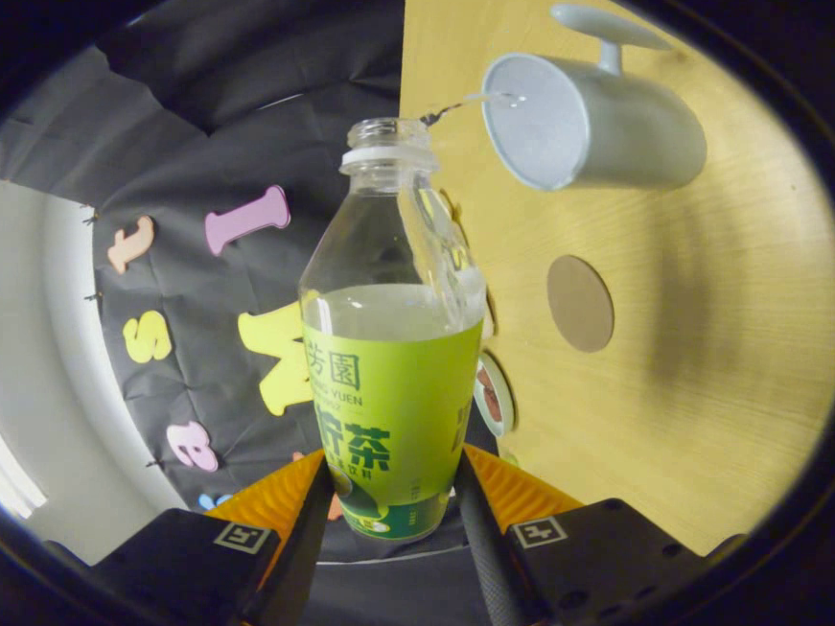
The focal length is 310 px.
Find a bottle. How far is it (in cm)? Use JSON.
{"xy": [392, 281], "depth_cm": 7.8}
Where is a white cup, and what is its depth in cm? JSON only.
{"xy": [601, 130], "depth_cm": 6.8}
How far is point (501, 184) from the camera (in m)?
0.347
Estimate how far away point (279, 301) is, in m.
0.783
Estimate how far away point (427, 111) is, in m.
0.463
